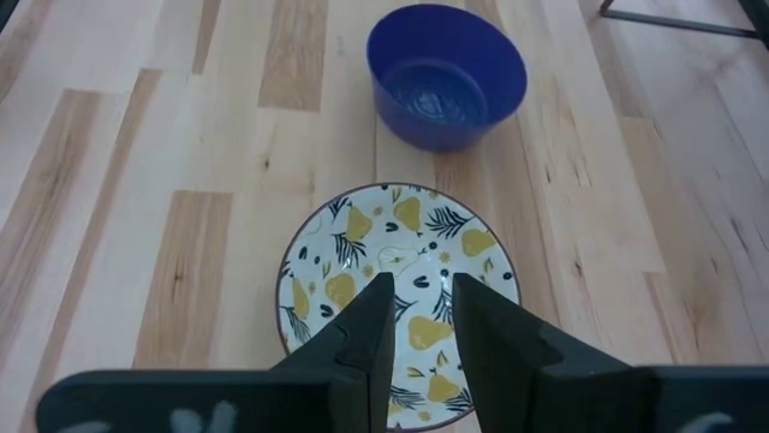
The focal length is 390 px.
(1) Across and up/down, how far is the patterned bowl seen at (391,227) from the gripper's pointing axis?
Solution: left: 0.8 centimetres, down: 3.2 centimetres
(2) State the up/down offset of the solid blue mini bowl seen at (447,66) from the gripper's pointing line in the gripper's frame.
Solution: up: 6.0 centimetres
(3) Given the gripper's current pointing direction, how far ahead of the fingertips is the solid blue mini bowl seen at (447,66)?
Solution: 26.3 centimetres
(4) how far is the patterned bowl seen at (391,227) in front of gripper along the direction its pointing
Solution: 12.1 centimetres
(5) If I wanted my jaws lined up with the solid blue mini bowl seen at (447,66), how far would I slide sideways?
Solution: right: 4.2 centimetres
